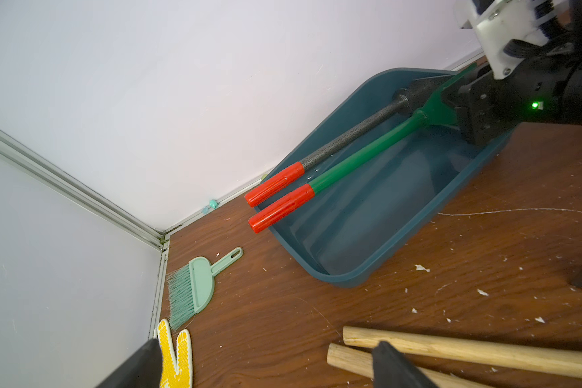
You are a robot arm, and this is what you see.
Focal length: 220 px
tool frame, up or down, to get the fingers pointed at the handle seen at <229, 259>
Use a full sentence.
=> For pointing at the handle seen at <229, 259>, the required vertical shift in the tool frame is down.
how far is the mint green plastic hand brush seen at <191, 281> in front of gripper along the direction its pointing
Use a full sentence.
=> The gripper's remaining advance to be level with the mint green plastic hand brush seen at <191, 281> is 30.0cm.
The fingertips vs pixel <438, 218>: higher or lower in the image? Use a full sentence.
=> In the image, the fingertips appear lower than pixel <438, 218>.
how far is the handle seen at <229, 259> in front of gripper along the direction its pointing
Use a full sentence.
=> The gripper's remaining advance to be level with the handle seen at <229, 259> is 31.0cm.
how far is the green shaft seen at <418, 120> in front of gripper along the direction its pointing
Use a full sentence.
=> The gripper's remaining advance to be level with the green shaft seen at <418, 120> is 30.3cm.
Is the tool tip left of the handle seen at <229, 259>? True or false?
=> false
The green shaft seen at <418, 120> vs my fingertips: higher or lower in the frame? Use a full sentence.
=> In the frame, the green shaft seen at <418, 120> appears higher than the fingertips.
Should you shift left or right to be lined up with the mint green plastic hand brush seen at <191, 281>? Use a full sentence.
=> With respect to the fingers, the mint green plastic hand brush seen at <191, 281> is located on the left.
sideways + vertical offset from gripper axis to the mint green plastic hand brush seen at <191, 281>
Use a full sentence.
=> To line the gripper up with the mint green plastic hand brush seen at <191, 281> in its own frame, it should move 15.0cm left and 23.4cm down.
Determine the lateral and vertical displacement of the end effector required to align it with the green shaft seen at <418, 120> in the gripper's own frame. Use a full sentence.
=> To center the green shaft seen at <418, 120> on the tool axis, the gripper moves 23.3cm right and 5.8cm up.
